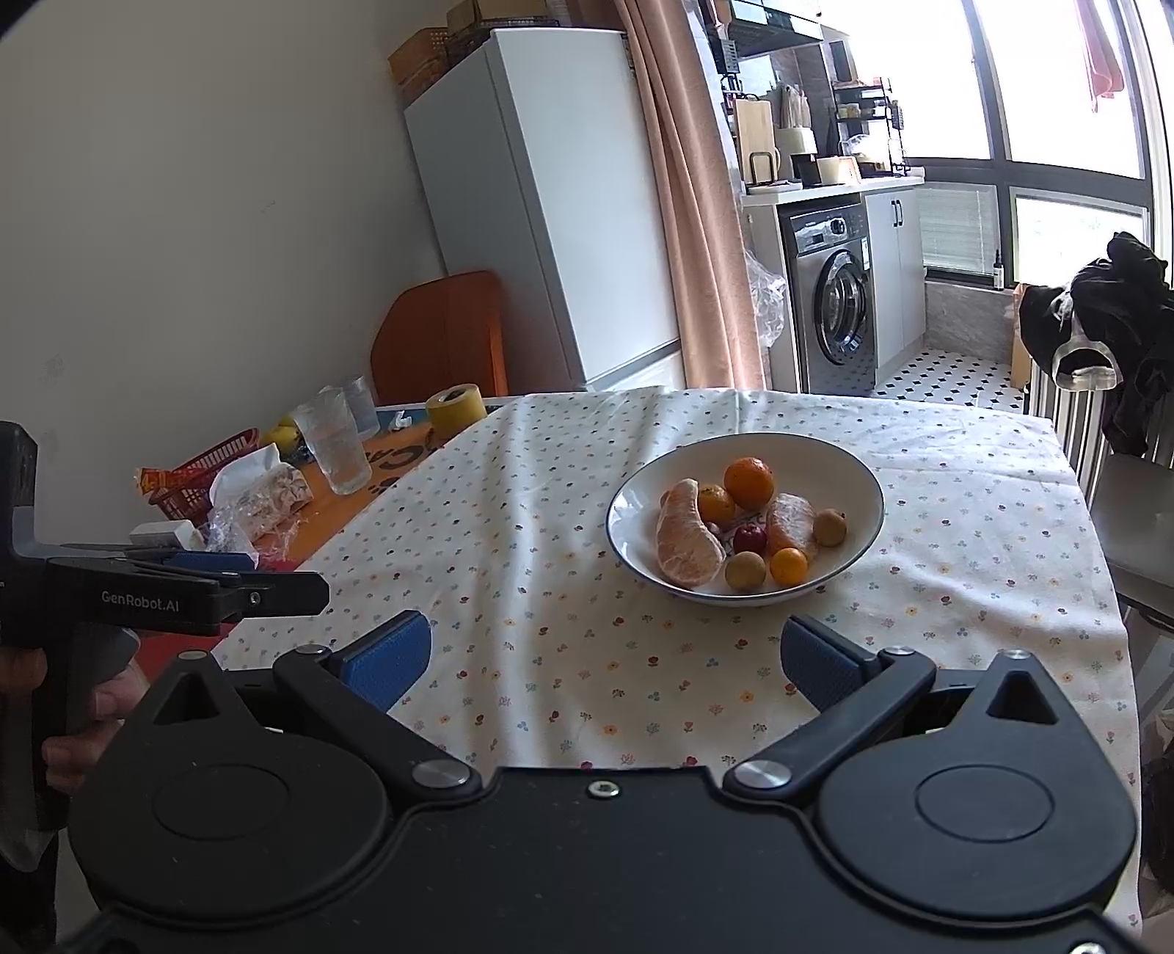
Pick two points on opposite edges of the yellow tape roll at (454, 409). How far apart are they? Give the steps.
Physical size ≈ 7.9 cm
Opposite edges: (431, 422), (481, 397)
Apparent size = √((481 − 431)² + (422 − 397)²) = 56 px
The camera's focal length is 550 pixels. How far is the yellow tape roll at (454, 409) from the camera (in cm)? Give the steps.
Distance = focal length × physical size / apparent size = 550 × 7.9 / 56 = 77.6 cm
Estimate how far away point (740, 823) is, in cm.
4.8
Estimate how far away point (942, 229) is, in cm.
218.4
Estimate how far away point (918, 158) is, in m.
2.053
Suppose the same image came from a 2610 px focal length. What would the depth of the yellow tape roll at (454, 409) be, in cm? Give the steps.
Distance = focal length × physical size / apparent size = 2610 × 7.9 / 56 = 368.2 cm
